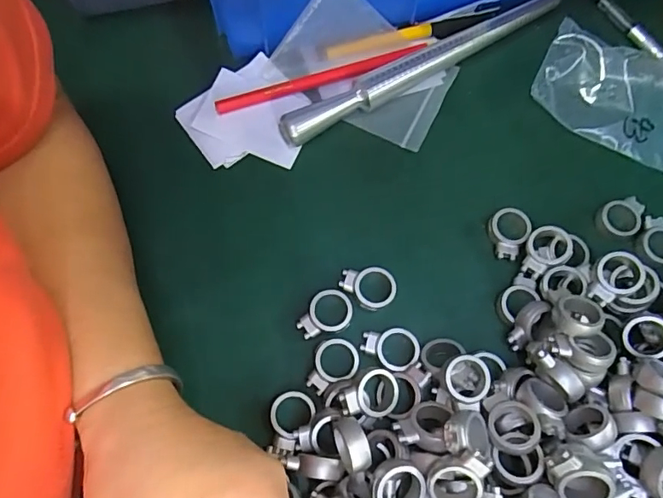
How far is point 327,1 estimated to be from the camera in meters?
0.33

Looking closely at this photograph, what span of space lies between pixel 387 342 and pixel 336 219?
89 mm

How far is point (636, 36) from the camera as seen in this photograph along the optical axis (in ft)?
1.20

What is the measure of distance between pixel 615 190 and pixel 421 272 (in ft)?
0.48

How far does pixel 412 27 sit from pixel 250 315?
0.24m

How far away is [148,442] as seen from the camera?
18.2cm

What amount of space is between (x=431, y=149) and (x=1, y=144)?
0.821ft

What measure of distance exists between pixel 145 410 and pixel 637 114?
35.5cm

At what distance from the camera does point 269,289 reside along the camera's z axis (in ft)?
1.01

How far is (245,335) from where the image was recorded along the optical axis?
29.3 cm

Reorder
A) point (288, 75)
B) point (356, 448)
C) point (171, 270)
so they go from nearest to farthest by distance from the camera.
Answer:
point (356, 448) < point (171, 270) < point (288, 75)

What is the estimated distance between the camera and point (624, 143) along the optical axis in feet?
1.11

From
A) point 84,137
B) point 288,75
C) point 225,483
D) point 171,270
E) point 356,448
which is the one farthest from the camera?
point 288,75

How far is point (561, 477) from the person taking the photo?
0.742 ft

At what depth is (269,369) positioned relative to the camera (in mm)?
283

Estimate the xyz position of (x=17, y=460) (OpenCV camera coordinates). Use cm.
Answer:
(-11.5, 7.8, 17.5)

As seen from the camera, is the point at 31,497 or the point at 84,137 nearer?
the point at 31,497

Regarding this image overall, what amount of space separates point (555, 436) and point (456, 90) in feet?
0.79

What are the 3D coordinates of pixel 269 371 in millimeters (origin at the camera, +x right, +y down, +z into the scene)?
(-37, 72, 282)

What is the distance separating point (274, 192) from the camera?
1.089 ft

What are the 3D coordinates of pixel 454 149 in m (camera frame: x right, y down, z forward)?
(0.086, -0.069, 0.345)

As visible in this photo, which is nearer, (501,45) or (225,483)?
(225,483)

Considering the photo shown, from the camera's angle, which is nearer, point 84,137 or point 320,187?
point 84,137
